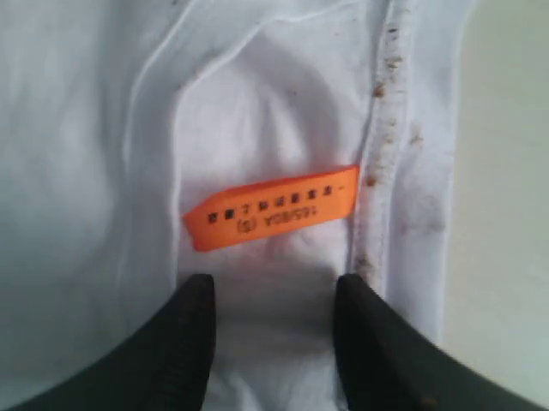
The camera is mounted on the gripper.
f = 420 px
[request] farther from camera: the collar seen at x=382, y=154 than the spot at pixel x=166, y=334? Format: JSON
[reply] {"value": true}
